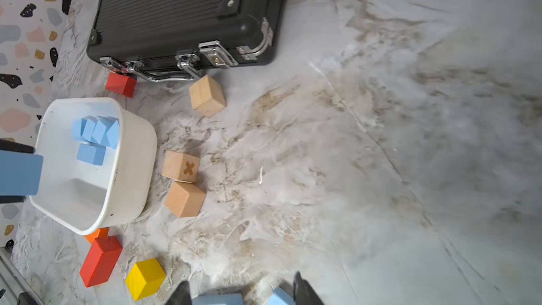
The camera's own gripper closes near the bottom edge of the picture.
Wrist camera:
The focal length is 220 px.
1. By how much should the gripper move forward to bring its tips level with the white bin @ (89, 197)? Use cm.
approximately 26 cm
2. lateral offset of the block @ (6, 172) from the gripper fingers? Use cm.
left by 17 cm
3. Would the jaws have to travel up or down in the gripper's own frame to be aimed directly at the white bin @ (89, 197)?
down
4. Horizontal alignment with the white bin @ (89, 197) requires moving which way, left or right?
left
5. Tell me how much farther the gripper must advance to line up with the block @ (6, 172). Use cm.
approximately 8 cm
